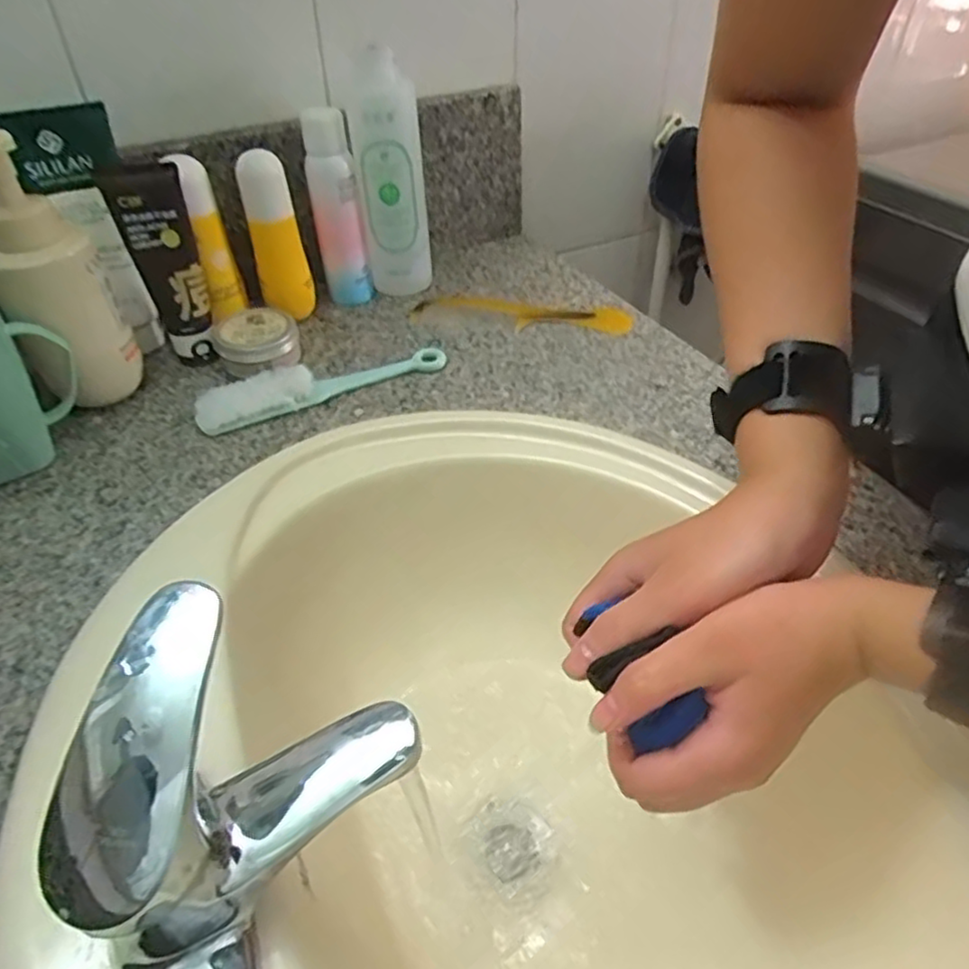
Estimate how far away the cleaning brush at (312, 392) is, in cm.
56.7
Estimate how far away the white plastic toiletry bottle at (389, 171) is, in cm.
63.9
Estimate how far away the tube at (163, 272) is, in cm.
55.3
